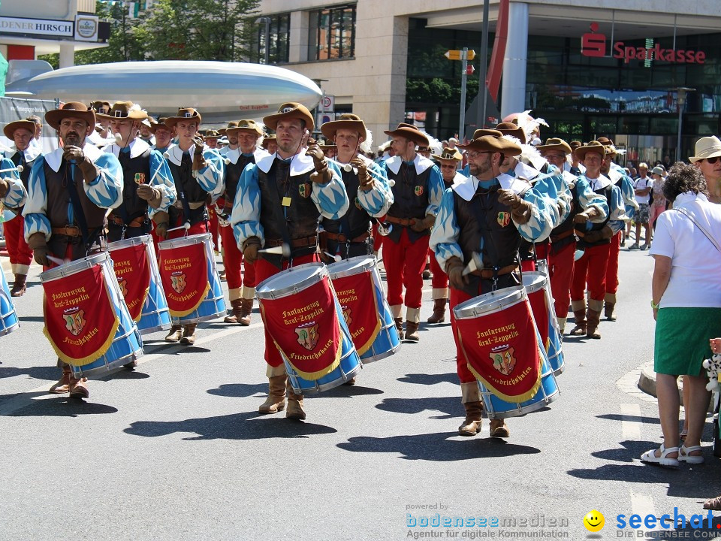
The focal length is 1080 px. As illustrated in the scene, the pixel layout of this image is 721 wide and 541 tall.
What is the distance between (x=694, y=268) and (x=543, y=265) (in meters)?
3.84

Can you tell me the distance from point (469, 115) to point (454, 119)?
23826mm

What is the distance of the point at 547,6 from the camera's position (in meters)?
41.5

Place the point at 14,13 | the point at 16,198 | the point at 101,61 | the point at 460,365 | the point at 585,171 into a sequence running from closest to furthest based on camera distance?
the point at 460,365, the point at 16,198, the point at 585,171, the point at 14,13, the point at 101,61

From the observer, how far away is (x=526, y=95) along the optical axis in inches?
1776

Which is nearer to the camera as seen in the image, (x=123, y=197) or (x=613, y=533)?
(x=613, y=533)

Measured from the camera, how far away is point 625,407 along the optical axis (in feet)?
28.3

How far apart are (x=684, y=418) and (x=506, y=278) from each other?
5.38 ft

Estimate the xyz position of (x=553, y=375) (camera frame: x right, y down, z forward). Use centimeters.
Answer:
(133, 72, 740)

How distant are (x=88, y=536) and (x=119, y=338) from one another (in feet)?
9.68

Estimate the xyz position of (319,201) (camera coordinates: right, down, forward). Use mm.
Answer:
(-299, -502, 7869)

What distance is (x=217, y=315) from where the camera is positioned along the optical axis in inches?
420

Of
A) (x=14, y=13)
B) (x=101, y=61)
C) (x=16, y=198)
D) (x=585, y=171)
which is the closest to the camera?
(x=16, y=198)

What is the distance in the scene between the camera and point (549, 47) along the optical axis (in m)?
46.6

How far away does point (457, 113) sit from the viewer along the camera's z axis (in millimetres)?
47691

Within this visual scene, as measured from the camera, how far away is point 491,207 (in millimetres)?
7382

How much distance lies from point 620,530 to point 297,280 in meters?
2.81

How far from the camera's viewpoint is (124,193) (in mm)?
10311

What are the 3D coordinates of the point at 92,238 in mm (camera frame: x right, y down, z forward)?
(-2119, -253, 8507)

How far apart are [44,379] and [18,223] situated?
5.96 meters

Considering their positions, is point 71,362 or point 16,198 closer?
point 71,362

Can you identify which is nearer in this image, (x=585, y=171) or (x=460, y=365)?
(x=460, y=365)

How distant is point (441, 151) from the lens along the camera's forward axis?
16.0 meters
